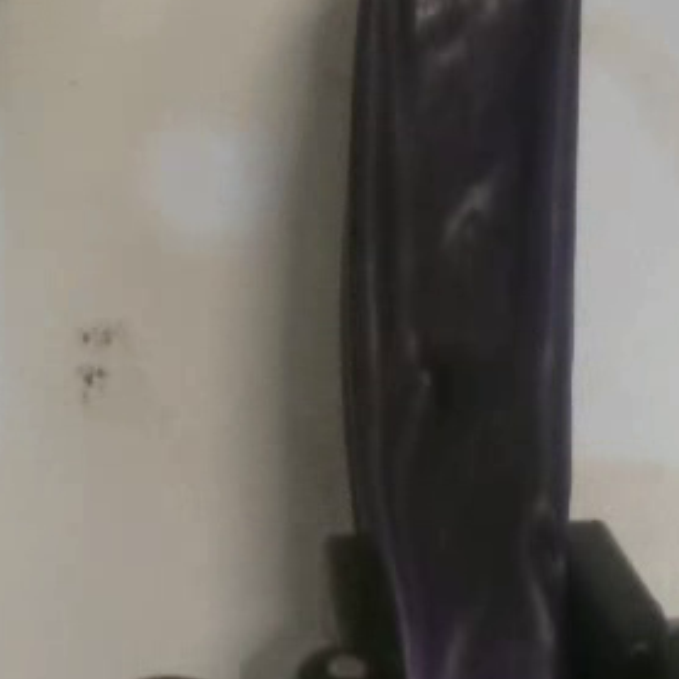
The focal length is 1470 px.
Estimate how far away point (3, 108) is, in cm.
27.0
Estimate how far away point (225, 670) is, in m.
0.227
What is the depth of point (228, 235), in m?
0.256
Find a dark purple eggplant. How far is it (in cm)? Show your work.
Pixel: (501, 250)
Endpoints: (344, 330), (569, 327)
Size in pixels = √((569 - 344)² + (330 - 327)²) = 225 px
Actual size ≈ 2.9 cm
Depth = focal length × actual size / size in pixels = 1470 × 2.9 / 225 = 18.9 cm
